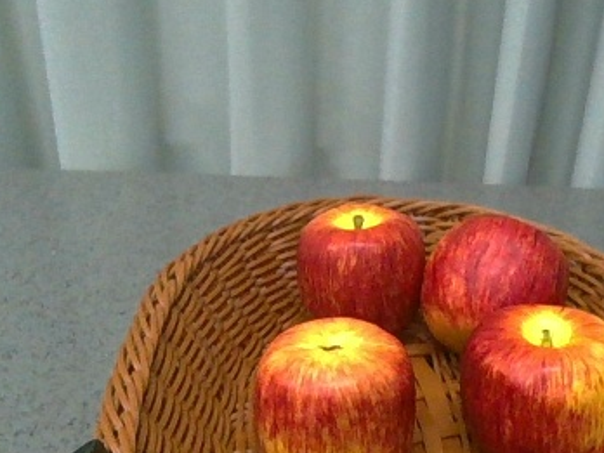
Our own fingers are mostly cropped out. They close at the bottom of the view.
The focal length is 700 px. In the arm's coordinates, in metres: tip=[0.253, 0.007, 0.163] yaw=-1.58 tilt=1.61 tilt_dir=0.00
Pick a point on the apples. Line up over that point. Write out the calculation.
Apples: pixel (334, 405)
Spot straight below the gripper: below the image
Offset right in the image ≈ -0.005 m
Offset up in the image ≈ 0.125 m
Image right, in the arm's axes = (cos(yaw), sin(yaw)) = (cos(-1.58), sin(-1.58)) = (-0.009, -1.000)
Image up, in the arm's axes = (-sin(yaw), cos(yaw)) = (1.000, -0.009)
Move = offset right × image right + offset up × image up = -0.005 × (-0.009, -1.000) + 0.125 × (1.000, -0.009) = (0.125, 0.004) m
Goal = tip + move = (0.253, 0.007) + (0.125, 0.004) = (0.378, 0.011) m
Length of the move = √(0.125² + 0.004²) = 0.125 m
Lined up before moving (within 0.02 m)? 0.125 ≥ 0.02, so no
